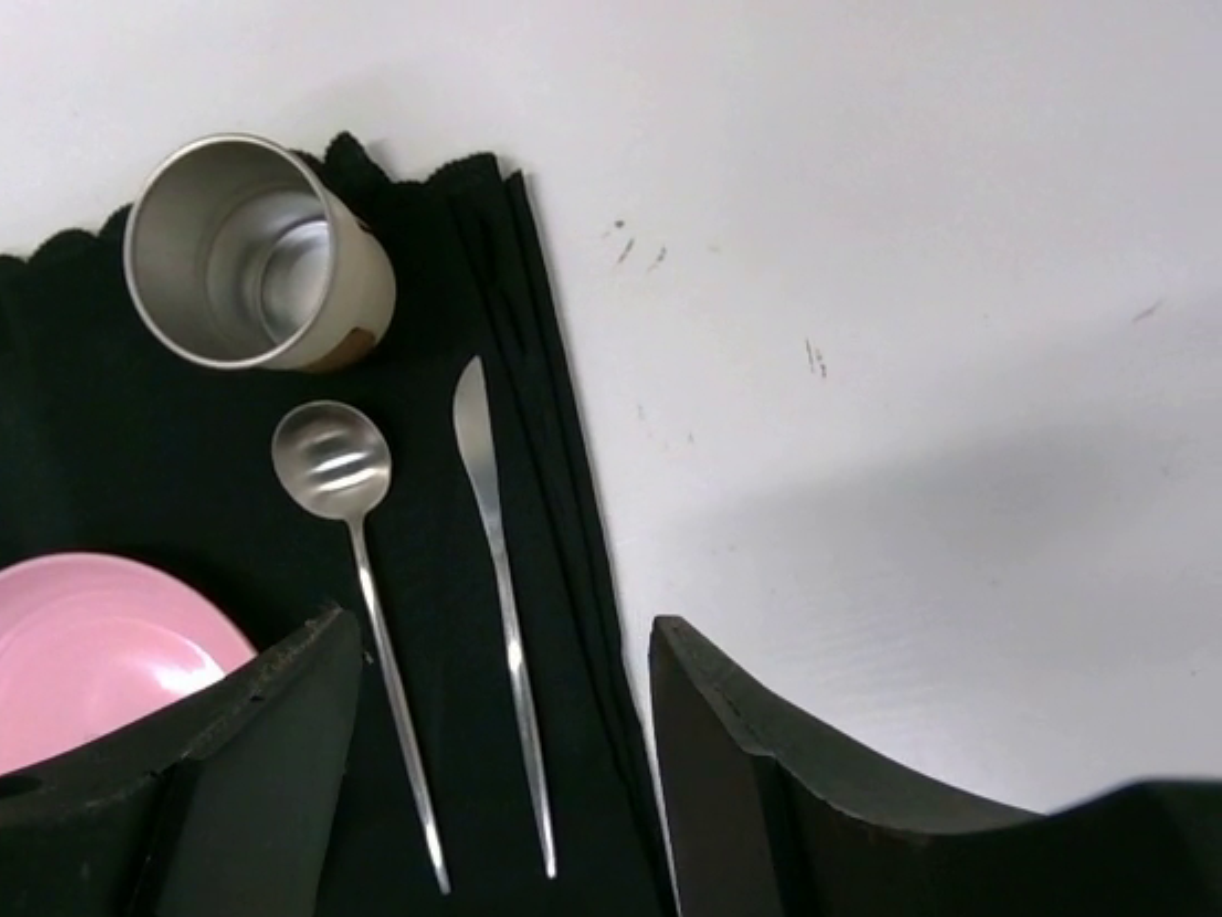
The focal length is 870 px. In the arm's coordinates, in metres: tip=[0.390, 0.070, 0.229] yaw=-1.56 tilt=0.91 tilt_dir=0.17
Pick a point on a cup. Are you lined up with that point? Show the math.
Cup: pixel (253, 270)
Spot straight below the gripper: (629, 580)
Error right in the image ~ -0.156 m
Error up in the image ~ 0.130 m
Image right, in the arm's axes = (cos(yaw), sin(yaw)) = (cos(-1.56), sin(-1.56)) = (0.011, -1.000)
Image up, in the arm's axes = (-sin(yaw), cos(yaw)) = (1.000, 0.011)
Move = error right * image right + error up * image up = -0.156 * (0.011, -1.000) + 0.130 * (1.000, 0.011) = (0.128, 0.157) m
Goal = tip + move = (0.390, 0.070) + (0.128, 0.157) = (0.518, 0.227) m
Length of the move = sqrt(0.128**2 + 0.157**2) = 0.203 m
Lined up (within 0.02 m)? 0.203 >= 0.02, so no
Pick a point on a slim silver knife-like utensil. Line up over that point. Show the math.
Slim silver knife-like utensil: pixel (467, 409)
Spot straight below the gripper: (629, 580)
Error right in the image ~ -0.066 m
Error up in the image ~ 0.071 m
Image right, in the arm's axes = (cos(yaw), sin(yaw)) = (cos(-1.56), sin(-1.56)) = (0.011, -1.000)
Image up, in the arm's axes = (-sin(yaw), cos(yaw)) = (1.000, 0.011)
Move = error right * image right + error up * image up = -0.066 * (0.011, -1.000) + 0.071 * (1.000, 0.011) = (0.070, 0.067) m
Goal = tip + move = (0.390, 0.070) + (0.070, 0.067) = (0.460, 0.137) m
Length of the move = sqrt(0.070**2 + 0.067**2) = 0.097 m
Lined up already (within 0.02 m)? 0.097 >= 0.02, so no
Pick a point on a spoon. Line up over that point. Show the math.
Spoon: pixel (330, 454)
Spot straight below the gripper: (629, 580)
Error right in the image ~ -0.117 m
Error up in the image ~ 0.051 m
Image right, in the arm's axes = (cos(yaw), sin(yaw)) = (cos(-1.56), sin(-1.56)) = (0.011, -1.000)
Image up, in the arm's axes = (-sin(yaw), cos(yaw)) = (1.000, 0.011)
Move = error right * image right + error up * image up = -0.117 * (0.011, -1.000) + 0.051 * (1.000, 0.011) = (0.050, 0.118) m
Goal = tip + move = (0.390, 0.070) + (0.050, 0.118) = (0.440, 0.188) m
Length of the move = sqrt(0.050**2 + 0.118**2) = 0.128 m
Lined up already (within 0.02 m)? 0.128 >= 0.02, so no
